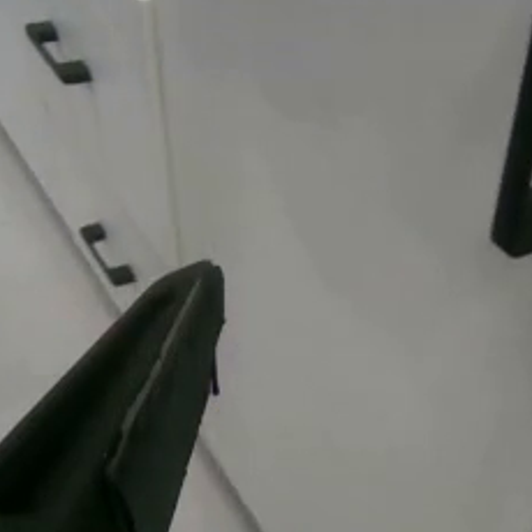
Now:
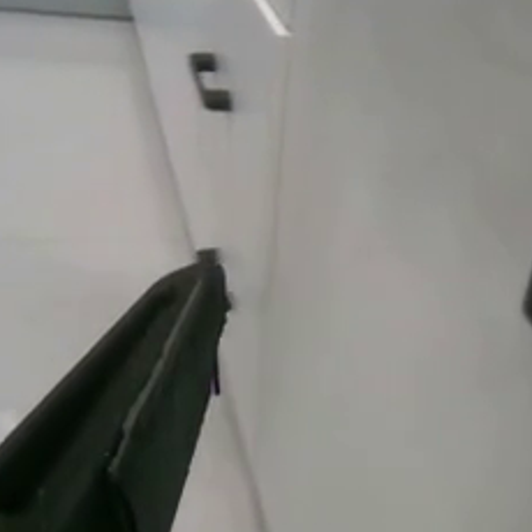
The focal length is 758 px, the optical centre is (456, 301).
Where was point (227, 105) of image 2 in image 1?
[86, 76]
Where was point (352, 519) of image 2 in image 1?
[334, 446]
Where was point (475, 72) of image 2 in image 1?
[387, 30]
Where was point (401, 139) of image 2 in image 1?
[315, 96]
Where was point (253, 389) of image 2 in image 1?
hidden
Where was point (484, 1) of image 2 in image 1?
out of view
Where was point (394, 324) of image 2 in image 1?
[344, 267]
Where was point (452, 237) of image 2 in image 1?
[392, 181]
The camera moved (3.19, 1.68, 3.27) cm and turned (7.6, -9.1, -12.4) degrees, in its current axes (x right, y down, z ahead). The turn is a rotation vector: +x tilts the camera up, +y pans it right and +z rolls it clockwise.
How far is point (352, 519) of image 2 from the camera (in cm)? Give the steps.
In image 1: (334, 446)
Lens distortion: small
Without the rotation = (334, 446) rotated by (-7.6, 9.1, 12.4) degrees = (413, 532)
Shift in x = 413 − 352 = 61 px
Pixels from centre = 413 − 456 = -43 px
Depth = (focal length × move right − pixels from centre × move ahead) ÷ shift = (758 × 3.19 − (-43) × 3.27) ÷ 61 = (2418.02 − (-140.61)) ÷ 61 = 2558.63 ÷ 61 = 41.9 cm
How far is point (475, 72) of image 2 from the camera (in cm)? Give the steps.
In image 1: (387, 30)
Lens distortion: small
Without the rotation = (387, 30) rotated by (-7.6, 9.1, 12.4) degrees = (554, 142)
Shift in x = 554 − 475 = 79 px
Pixels from centre = 554 − 456 = 98 px
Depth = (focal length × move right − pixels from centre × move ahead) ÷ shift = (758 × 3.19 − 98 × 3.27) ÷ 79 = (2418.02 − 320.46) ÷ 79 = 2097.56 ÷ 79 = 26.6 cm
